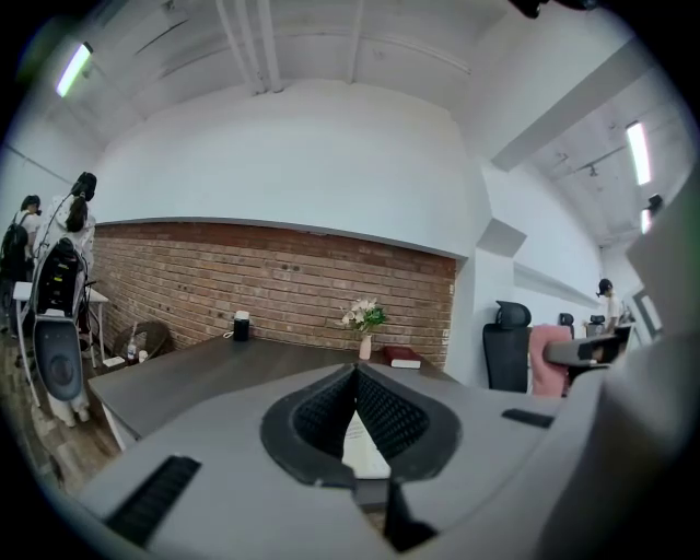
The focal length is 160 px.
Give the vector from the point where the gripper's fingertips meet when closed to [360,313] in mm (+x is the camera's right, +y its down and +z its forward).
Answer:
(30, 105, 682)

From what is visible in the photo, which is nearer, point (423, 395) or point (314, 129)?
point (423, 395)

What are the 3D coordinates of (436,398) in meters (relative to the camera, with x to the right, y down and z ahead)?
(0.035, 0.049, 0.056)

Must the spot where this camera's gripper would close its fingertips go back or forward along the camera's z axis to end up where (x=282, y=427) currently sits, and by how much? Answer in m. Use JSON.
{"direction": "back", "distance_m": 0.067}

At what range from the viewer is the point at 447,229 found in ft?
3.09

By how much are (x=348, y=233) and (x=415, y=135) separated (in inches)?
40.41

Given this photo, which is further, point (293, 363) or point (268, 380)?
point (293, 363)

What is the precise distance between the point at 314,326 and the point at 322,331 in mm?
55

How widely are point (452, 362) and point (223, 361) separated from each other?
127.0cm

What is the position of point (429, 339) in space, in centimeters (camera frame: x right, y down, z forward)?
(51.2, 39.2, 100.8)

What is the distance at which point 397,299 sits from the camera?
1.01 metres

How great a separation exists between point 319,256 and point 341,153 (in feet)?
2.26

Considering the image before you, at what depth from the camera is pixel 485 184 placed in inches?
30.81

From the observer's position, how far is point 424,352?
0.99 meters

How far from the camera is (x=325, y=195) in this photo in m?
0.86

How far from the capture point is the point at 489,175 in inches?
31.12

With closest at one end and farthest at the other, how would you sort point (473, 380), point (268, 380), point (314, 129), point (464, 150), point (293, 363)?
point (268, 380) < point (293, 363) < point (473, 380) < point (314, 129) < point (464, 150)

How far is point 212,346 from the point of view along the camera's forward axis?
0.60 meters

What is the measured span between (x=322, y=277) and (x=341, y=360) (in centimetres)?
47.9

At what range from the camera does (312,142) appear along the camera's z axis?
885 mm

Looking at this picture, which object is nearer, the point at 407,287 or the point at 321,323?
the point at 321,323

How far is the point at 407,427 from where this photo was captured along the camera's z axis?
5.3 cm

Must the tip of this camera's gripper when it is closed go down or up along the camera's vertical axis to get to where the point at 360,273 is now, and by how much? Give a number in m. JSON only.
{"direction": "up", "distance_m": 0.097}

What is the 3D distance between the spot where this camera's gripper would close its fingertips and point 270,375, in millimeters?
578

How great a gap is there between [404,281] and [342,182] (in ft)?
2.36

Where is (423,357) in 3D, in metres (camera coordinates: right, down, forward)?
(0.475, 0.509, 0.992)

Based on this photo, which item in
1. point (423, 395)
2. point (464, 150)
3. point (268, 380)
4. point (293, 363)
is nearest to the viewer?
point (423, 395)
